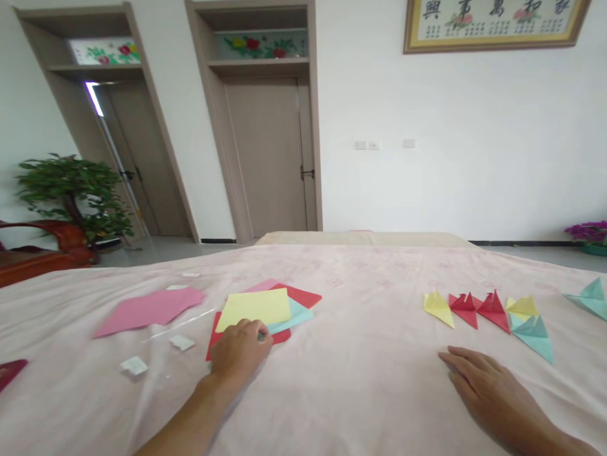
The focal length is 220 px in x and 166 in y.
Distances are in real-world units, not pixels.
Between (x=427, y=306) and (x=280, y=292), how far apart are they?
0.372 meters

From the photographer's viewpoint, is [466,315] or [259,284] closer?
[466,315]

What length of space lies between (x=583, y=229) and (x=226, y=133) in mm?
3522

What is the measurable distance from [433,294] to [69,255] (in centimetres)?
221.0

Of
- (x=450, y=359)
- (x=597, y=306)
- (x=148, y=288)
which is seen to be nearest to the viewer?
(x=450, y=359)

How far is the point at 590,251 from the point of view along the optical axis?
1543 millimetres

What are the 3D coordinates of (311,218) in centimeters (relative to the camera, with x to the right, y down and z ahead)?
(10.1, -13.1, 239.4)

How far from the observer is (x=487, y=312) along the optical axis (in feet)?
1.396

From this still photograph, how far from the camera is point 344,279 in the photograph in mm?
637

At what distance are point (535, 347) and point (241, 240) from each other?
229.5 centimetres

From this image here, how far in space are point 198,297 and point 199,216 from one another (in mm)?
1937

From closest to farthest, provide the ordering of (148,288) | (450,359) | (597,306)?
(450,359) → (597,306) → (148,288)

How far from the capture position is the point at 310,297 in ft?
1.818

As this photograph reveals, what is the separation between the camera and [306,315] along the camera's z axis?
19.07 inches

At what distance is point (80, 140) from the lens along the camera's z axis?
7.217 ft

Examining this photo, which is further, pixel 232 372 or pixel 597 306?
pixel 597 306

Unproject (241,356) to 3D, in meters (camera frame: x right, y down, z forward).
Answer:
(-0.094, 0.265, 0.347)

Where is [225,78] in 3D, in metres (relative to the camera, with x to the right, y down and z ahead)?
(-0.604, -1.571, 1.860)

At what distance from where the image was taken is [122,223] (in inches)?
88.29

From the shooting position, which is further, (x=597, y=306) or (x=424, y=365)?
(x=597, y=306)

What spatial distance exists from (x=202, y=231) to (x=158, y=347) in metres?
2.160

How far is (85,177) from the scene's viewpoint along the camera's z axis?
195.5cm

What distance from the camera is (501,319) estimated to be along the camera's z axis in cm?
40.4
